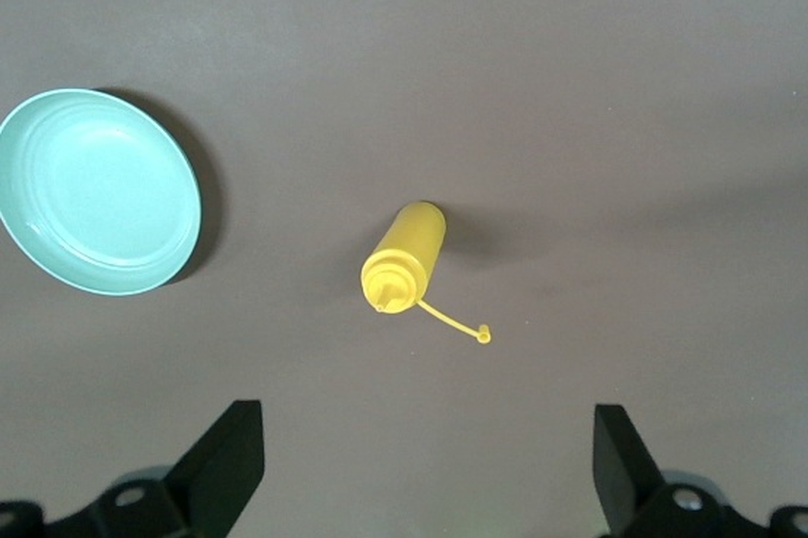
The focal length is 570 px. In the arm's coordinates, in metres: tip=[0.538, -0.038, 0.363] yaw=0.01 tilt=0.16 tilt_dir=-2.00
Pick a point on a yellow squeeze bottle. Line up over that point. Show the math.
Yellow squeeze bottle: at (400, 266)
Going straight down, the gripper lands at: (482, 171)
Error right in the image ≈ -0.053 m
Error up in the image ≈ -0.041 m
Image right, in the arm's axes = (cos(yaw), sin(yaw)) = (cos(0.01), sin(0.01)) = (1.000, 0.010)
Image up, in the arm's axes = (-sin(yaw), cos(yaw)) = (-0.010, 1.000)
Move = error right * image right + error up * image up = -0.053 * (1.000, 0.010) + (-0.041) * (-0.010, 1.000) = (-0.053, -0.042) m
Target = tip + move = (0.538, -0.038) + (-0.053, -0.042) = (0.485, -0.080) m
Length of the move = sqrt((-0.053)^2 + (-0.042)^2) = 0.068 m
Lined up before moving (within 0.02 m)? 0.068 >= 0.02, so no
